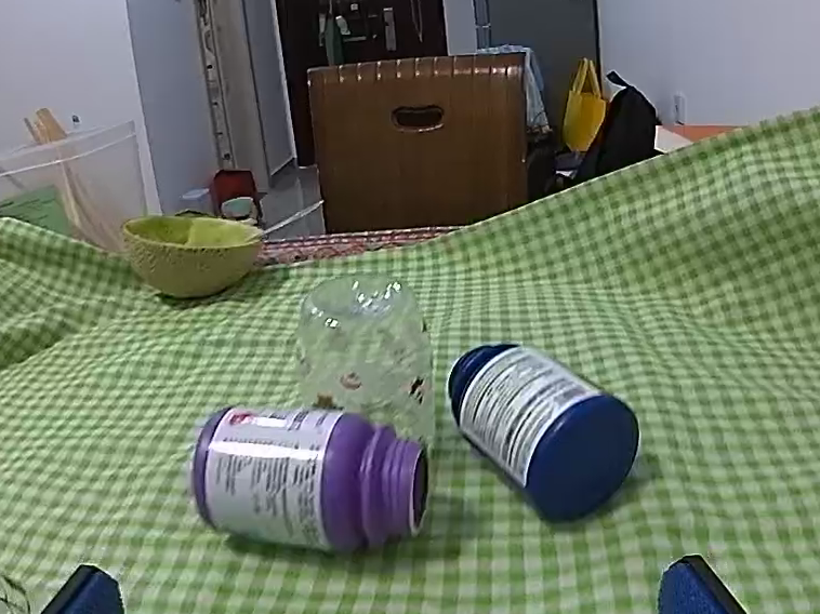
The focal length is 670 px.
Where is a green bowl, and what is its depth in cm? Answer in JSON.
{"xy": [188, 255], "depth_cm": 55.1}
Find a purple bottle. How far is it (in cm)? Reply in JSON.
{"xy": [332, 480], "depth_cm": 27.0}
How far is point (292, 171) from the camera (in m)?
4.59
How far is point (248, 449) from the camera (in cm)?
28.2
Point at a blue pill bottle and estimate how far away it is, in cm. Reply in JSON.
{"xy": [560, 436], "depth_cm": 27.7}
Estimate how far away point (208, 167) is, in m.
3.33
